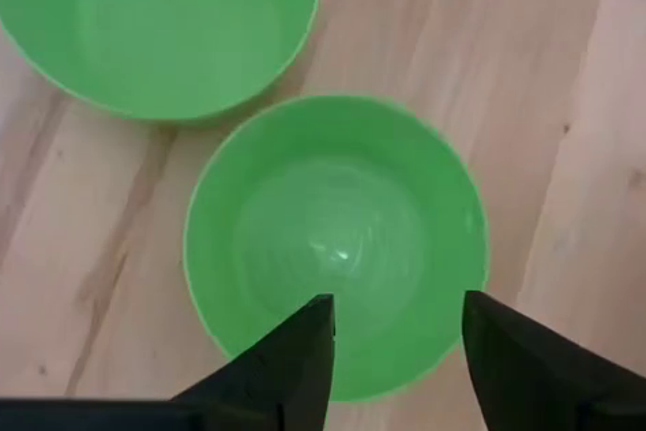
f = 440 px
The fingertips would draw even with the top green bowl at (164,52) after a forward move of 12.3 centimetres.
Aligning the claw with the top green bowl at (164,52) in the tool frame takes 9.8 centimetres to the left and 6.3 centimetres up.
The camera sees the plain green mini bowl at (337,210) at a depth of 20.8 centimetres.
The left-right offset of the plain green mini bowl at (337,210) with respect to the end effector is 1.8 centimetres to the left.
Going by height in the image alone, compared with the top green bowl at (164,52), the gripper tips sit lower.
